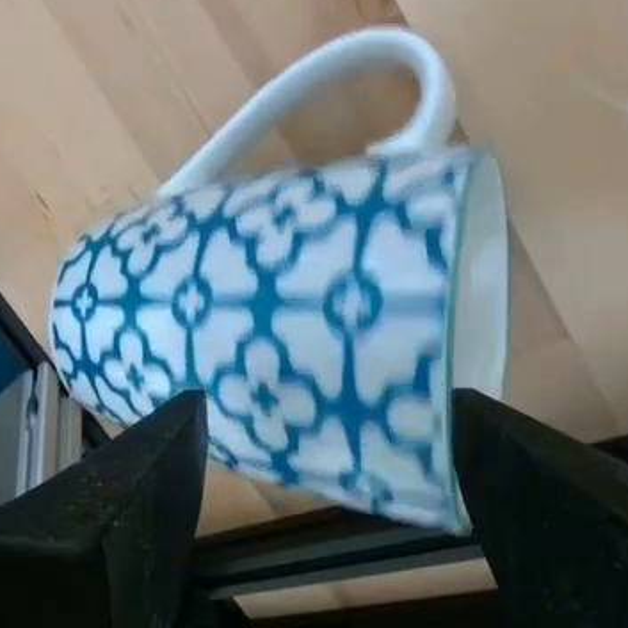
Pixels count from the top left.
[request] Is the measured width of the blue-and-white mug above 6.2 cm?
A: Yes
B: No
[reply] A
[request] With respect to the handle located at [378, 47], what is the relative position of the blue-and-white mug located at [294, 290] along the camera's left/right, up/down and forward/back axes?
A: right: 2.2 cm, then down: 6.2 cm, then back: 3.4 cm
B: left: 2.2 cm, then up: 6.2 cm, then back: 3.4 cm
C: right: 2.2 cm, then up: 6.2 cm, then back: 3.4 cm
D: left: 2.2 cm, then down: 6.2 cm, then back: 3.4 cm
[reply] D
